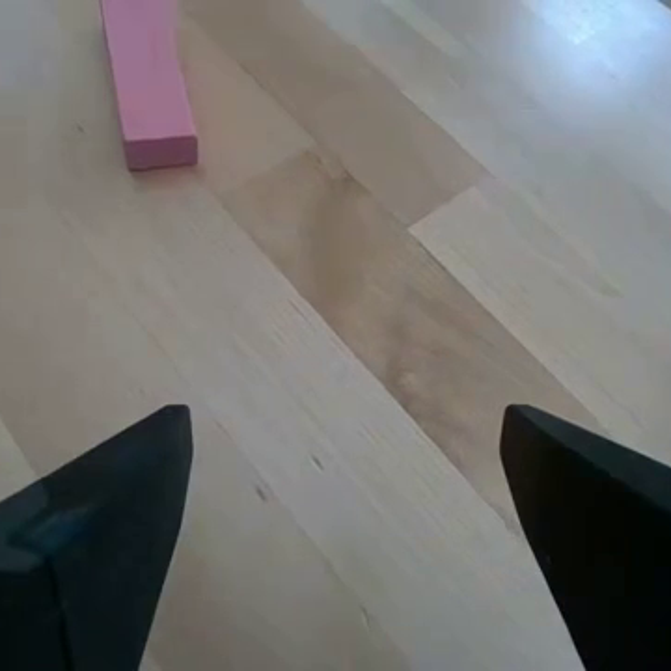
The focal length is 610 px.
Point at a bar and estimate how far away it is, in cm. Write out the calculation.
Position in the image: (148, 84)
Edge pixels: (114, 87), (182, 77)
Apparent span = √((182 − 114)² + (87 − 77)²) = 69 px
True span ≈ 2.4 cm
Distance = focal length × true span / apparent span = 610 × 2.4 / 69 = 21.2 cm
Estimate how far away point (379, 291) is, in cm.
20.0
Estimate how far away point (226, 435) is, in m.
0.17
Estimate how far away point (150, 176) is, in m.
0.21
